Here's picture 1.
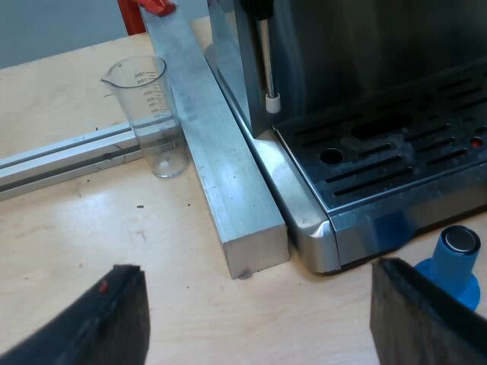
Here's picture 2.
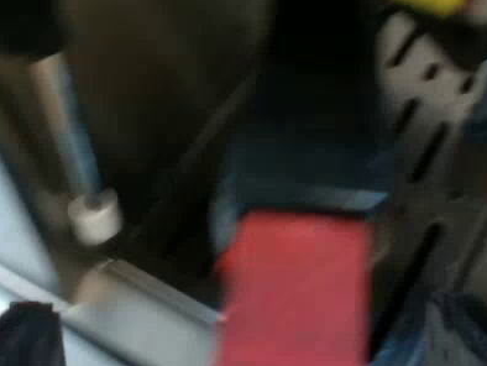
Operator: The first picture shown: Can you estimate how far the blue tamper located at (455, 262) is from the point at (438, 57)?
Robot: 217 millimeters
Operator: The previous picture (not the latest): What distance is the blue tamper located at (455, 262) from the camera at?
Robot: 300 millimeters
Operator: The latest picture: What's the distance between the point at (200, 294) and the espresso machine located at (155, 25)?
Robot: 93 millimeters
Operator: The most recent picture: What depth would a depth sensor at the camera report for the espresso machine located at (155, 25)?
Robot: 240 millimeters
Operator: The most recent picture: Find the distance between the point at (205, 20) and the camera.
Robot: 270 millimeters
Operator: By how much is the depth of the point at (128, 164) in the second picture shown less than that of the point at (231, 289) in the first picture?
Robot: 117 millimeters
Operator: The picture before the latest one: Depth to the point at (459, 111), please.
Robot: 404 millimeters
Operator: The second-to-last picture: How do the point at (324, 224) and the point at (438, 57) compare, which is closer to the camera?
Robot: the point at (324, 224)
